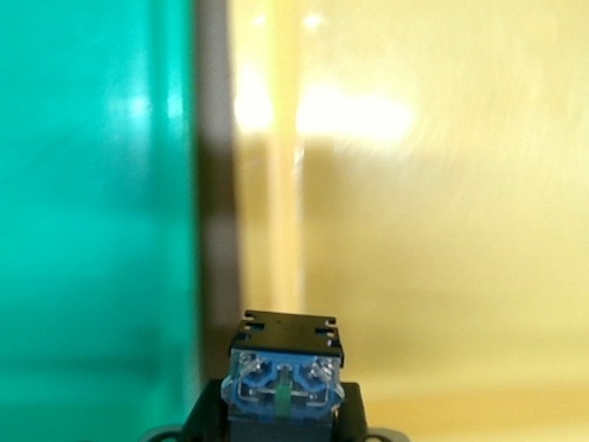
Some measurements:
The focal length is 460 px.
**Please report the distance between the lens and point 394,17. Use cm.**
20

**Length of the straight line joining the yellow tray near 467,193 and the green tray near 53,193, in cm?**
19

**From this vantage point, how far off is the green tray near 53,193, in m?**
0.21

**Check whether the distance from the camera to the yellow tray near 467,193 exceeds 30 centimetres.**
Nope.

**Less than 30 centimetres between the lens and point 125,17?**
Yep.

